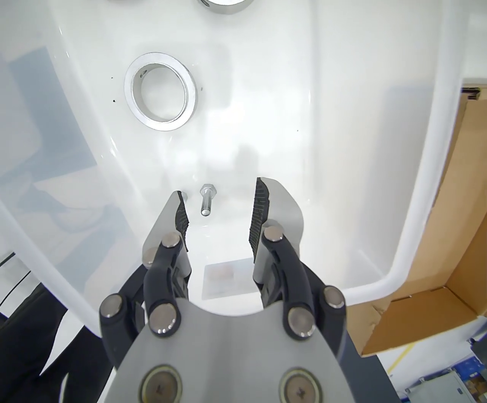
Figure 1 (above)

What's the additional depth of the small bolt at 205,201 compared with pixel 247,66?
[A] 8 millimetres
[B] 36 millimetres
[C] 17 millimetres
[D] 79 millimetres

B

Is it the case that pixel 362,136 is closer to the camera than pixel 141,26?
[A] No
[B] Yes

A

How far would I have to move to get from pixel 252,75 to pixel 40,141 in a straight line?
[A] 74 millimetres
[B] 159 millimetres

B

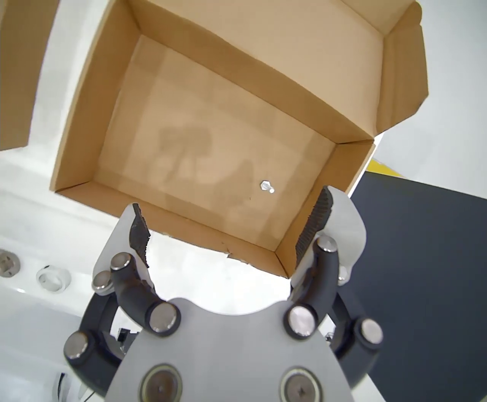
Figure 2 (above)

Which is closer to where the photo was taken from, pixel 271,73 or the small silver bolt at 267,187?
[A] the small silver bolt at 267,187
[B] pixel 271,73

B

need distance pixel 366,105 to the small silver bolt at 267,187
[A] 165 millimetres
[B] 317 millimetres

A

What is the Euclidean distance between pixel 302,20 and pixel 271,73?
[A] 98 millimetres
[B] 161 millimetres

A

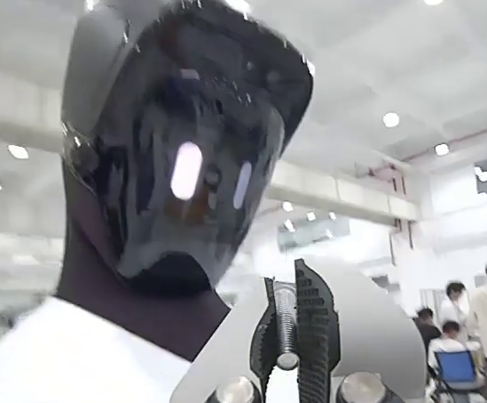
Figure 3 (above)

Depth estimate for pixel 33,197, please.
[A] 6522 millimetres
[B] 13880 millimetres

A

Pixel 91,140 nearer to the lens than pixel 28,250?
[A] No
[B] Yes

B

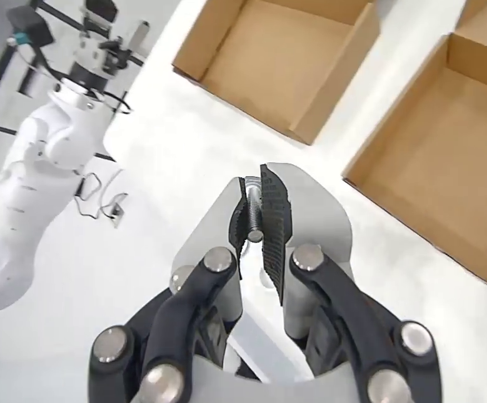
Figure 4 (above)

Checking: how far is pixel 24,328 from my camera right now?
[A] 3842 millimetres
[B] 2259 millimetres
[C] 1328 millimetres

B

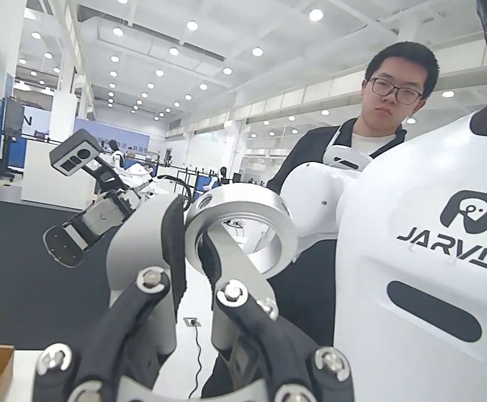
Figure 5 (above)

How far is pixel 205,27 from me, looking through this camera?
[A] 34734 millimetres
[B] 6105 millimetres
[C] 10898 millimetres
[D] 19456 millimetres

B

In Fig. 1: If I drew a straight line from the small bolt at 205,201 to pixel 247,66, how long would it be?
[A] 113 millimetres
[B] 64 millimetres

A

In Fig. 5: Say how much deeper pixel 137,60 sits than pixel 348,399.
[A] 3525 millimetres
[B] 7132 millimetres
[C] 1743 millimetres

B

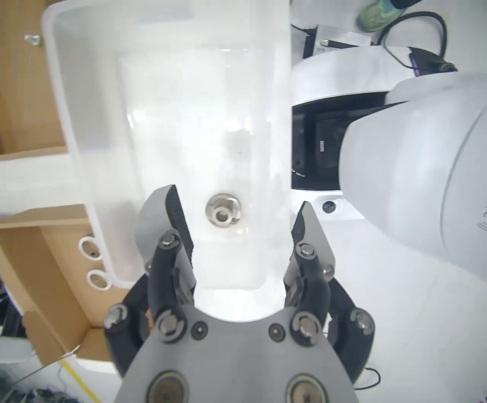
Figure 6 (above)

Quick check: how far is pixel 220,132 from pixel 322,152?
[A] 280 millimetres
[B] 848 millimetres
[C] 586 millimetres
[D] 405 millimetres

C

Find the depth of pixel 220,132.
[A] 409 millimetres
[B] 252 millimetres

B

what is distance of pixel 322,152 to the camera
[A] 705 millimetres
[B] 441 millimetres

A

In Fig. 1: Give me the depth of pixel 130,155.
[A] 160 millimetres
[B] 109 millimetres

A

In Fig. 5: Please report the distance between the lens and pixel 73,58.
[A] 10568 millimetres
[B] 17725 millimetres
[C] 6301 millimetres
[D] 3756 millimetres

C

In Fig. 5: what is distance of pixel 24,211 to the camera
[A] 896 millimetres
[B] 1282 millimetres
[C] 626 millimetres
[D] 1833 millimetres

A

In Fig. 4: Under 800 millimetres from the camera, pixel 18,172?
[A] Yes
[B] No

A

